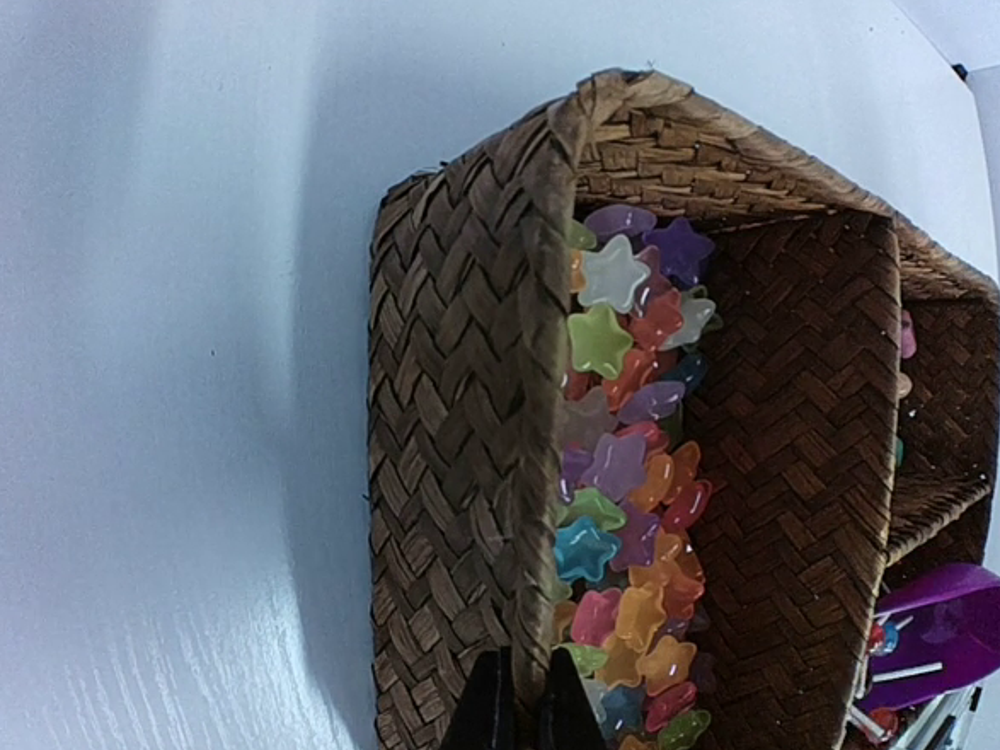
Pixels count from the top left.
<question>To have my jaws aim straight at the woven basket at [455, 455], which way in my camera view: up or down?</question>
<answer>Up</answer>
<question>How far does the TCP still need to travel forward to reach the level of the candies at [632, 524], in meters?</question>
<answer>0.06 metres</answer>
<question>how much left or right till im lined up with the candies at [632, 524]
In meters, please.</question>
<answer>Right by 0.03 metres</answer>
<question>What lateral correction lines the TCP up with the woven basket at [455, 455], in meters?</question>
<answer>Left by 0.01 metres</answer>
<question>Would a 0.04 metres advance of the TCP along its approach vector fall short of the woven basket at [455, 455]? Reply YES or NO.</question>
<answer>NO</answer>
